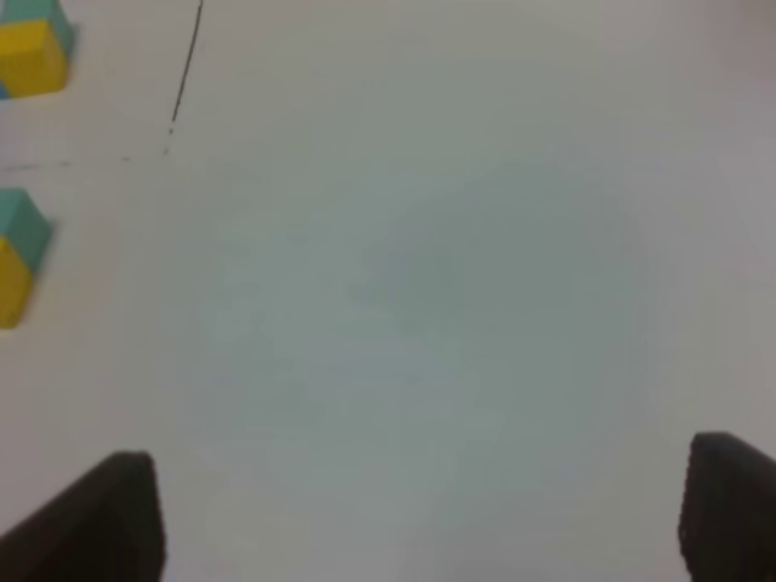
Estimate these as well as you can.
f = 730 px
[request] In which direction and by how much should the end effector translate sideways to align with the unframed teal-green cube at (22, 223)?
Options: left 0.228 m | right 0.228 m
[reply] left 0.228 m
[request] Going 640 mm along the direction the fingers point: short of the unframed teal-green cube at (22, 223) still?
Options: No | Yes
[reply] No
